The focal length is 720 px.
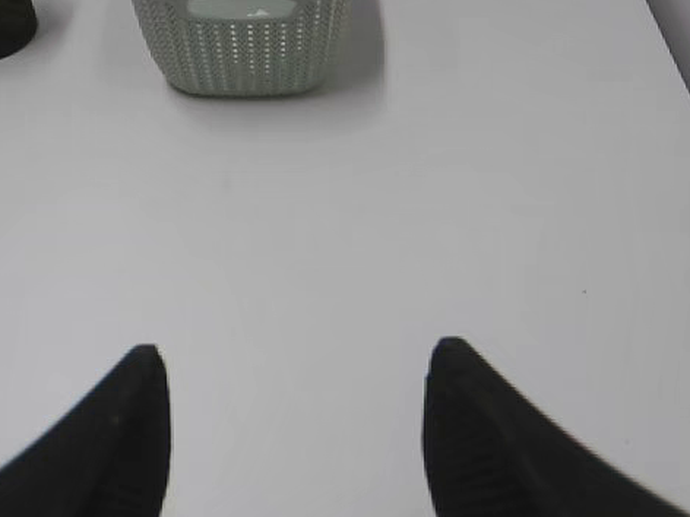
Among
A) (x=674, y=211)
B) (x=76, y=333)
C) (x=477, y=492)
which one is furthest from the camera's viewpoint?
(x=674, y=211)

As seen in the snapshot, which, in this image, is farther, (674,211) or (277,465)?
(674,211)

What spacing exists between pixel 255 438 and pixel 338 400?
0.045 meters

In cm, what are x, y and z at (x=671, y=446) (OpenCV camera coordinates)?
(15.3, 8.8, 34.9)

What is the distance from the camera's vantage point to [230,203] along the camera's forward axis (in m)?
0.429

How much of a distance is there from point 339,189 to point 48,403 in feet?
0.670

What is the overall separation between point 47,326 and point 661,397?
31.3 centimetres

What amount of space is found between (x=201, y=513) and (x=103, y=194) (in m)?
0.205

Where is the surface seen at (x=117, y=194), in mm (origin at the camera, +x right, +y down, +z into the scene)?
(-138, -39, 429)

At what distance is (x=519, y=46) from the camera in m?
0.530

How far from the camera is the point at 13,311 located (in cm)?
37.5

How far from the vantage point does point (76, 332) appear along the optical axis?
1.214 ft

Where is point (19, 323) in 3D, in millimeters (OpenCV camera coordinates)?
(-171, 34, 371)

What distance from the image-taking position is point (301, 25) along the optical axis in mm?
437

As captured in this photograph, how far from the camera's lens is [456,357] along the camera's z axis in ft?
0.366

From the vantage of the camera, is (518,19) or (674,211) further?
(518,19)

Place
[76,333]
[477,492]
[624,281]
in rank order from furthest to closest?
[624,281] > [76,333] > [477,492]

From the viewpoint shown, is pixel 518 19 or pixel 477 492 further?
pixel 518 19

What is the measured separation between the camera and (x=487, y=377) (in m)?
0.105

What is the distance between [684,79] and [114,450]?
55.3 centimetres

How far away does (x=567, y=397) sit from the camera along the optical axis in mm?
362

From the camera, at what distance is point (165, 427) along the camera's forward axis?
11.5 centimetres

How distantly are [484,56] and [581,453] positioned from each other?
472 millimetres
